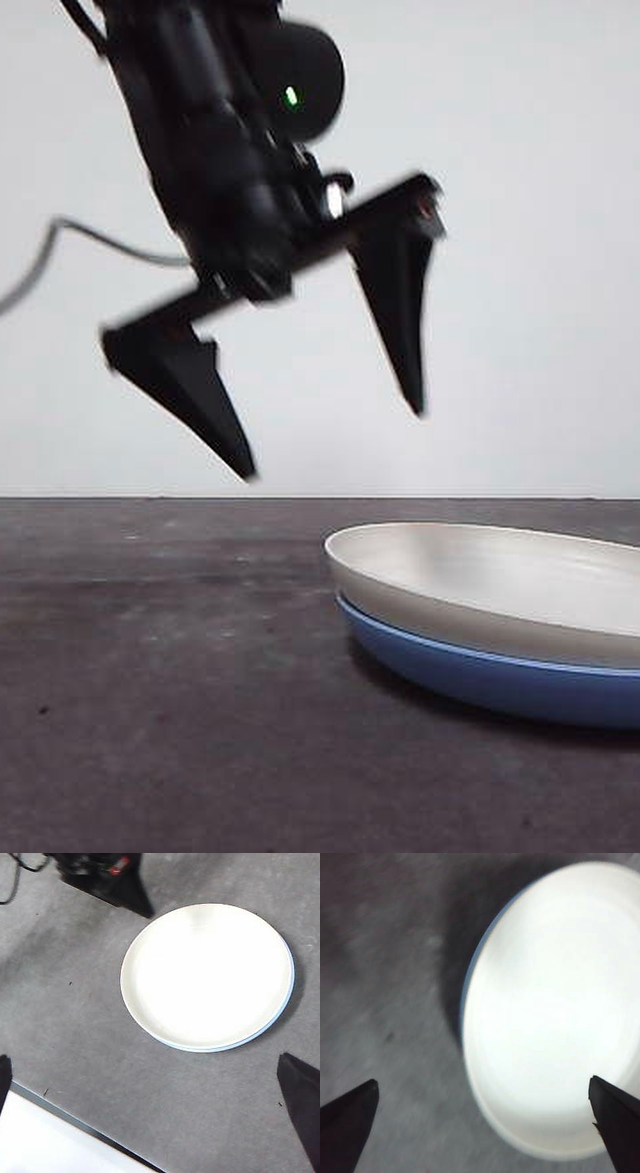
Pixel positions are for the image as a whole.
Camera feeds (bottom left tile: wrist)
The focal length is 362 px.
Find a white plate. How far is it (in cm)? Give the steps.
Location: (207, 975)
Edge pixels: (120, 978), (294, 978)
Apparent size = 294 - 120 = 174 px
True size ≈ 21.3 cm
Distance = focal length * true size / apparent size = 362 * 21.3 / 174 = 44.3 cm
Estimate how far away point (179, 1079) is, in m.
0.412
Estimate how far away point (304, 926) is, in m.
0.462
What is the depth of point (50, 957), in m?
0.574
